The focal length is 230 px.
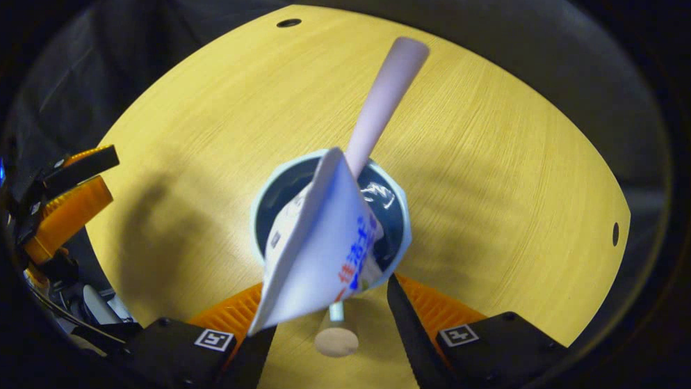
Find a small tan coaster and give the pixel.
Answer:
[336, 342]

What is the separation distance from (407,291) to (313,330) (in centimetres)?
14.0

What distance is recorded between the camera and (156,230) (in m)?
0.220

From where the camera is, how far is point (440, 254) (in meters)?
0.208

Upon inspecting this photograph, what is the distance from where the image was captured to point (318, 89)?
269mm

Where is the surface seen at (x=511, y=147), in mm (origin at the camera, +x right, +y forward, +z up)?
(230, 238, 70)

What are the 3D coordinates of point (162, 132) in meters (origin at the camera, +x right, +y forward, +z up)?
(-0.300, 0.261, 0.114)

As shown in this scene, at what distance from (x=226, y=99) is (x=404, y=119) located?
10.09 inches

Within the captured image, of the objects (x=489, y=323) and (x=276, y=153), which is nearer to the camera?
(x=489, y=323)

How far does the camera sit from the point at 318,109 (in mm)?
259

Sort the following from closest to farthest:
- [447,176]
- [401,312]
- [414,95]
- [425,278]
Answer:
[401,312] < [425,278] < [447,176] < [414,95]

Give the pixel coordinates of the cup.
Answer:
[395,207]

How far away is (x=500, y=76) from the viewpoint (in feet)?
0.921

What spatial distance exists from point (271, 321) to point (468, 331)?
77 mm

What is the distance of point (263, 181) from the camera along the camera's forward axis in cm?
23.6

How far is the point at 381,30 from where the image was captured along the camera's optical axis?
1.027 ft

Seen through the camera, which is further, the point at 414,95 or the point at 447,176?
the point at 414,95

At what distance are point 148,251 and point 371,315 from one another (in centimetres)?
30.6

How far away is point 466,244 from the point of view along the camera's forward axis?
209 millimetres

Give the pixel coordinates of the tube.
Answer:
[320, 245]
